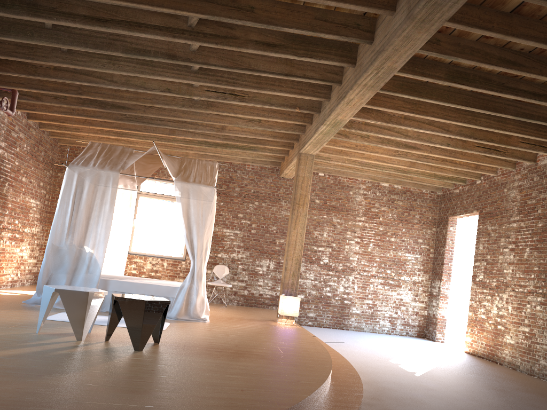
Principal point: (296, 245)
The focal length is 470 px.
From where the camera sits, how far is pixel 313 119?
7.64 m

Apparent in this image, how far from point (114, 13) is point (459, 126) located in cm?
524

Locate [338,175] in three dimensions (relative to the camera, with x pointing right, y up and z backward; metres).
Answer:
(1.01, 1.71, -11.43)

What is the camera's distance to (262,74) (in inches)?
230

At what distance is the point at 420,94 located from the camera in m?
6.18

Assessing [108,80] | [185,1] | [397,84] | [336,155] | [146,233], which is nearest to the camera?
[185,1]

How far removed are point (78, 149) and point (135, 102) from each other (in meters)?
3.96

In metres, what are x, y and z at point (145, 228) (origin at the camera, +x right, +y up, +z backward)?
(-3.45, 0.39, -10.71)

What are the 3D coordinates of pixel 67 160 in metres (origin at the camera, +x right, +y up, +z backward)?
(-5.06, 1.87, -10.37)

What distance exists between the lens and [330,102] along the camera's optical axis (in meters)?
6.55

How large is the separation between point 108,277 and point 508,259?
23.3 ft

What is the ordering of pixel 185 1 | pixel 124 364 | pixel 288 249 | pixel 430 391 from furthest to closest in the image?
pixel 288 249 > pixel 430 391 > pixel 185 1 > pixel 124 364

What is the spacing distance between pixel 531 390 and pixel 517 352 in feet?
5.97

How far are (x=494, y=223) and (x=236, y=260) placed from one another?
5.63 meters

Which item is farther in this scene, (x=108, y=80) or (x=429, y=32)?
(x=108, y=80)

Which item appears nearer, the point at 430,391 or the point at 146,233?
the point at 430,391

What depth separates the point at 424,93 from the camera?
6.19m

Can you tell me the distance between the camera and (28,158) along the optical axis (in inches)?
348

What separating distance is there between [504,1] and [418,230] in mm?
7807

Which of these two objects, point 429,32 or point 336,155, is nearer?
point 429,32

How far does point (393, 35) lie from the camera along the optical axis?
423 centimetres

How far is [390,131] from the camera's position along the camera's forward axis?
7.96 meters

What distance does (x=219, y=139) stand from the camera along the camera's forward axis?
918cm
